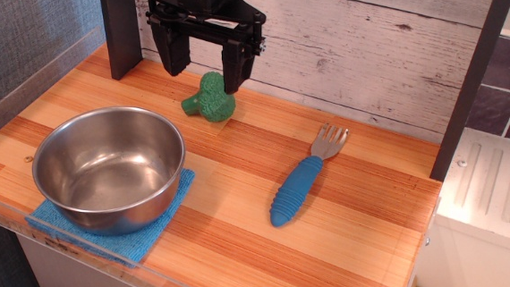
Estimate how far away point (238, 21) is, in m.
0.38
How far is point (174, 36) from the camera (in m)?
0.43
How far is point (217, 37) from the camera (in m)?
0.40
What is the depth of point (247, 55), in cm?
40.2
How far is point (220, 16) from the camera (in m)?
0.38
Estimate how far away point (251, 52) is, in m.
0.39
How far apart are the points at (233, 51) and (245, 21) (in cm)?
2.4
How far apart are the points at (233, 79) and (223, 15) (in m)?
0.05
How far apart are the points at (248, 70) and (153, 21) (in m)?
0.08
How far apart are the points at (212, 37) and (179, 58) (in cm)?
4.9
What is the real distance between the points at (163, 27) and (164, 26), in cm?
0.1
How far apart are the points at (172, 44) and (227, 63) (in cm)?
5.6
